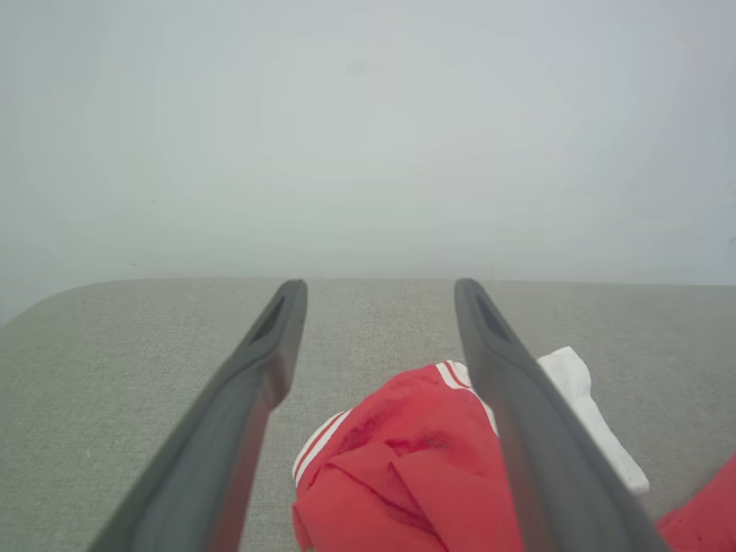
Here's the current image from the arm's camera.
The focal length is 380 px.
dist the point at (537, 448) to the point at (199, 43) (mm): 611
red cloth (x, y): (396, 467)
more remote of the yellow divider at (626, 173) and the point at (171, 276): not in the image
the point at (12, 249) z-depth (mm): 641
